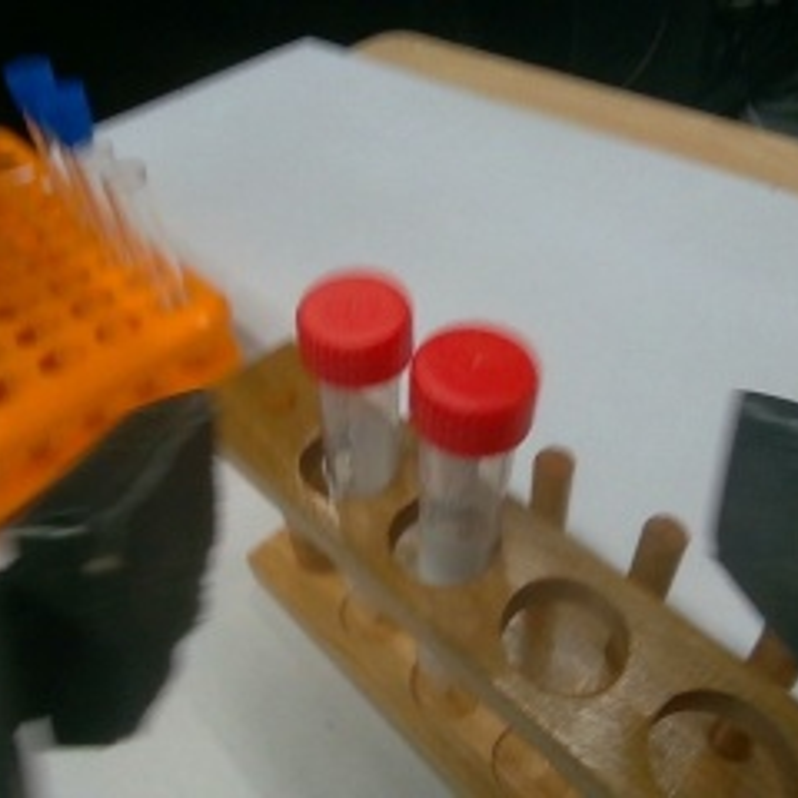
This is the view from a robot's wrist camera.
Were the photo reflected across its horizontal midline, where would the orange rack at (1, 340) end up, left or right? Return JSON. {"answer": "left"}
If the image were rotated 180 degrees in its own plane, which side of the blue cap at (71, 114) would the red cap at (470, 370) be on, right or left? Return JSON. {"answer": "left"}
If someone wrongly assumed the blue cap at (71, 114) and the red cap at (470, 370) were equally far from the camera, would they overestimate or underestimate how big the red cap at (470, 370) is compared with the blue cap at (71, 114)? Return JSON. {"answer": "overestimate"}
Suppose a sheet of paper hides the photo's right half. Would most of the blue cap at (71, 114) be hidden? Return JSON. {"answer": "no"}
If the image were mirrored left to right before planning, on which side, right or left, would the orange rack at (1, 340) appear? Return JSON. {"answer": "right"}
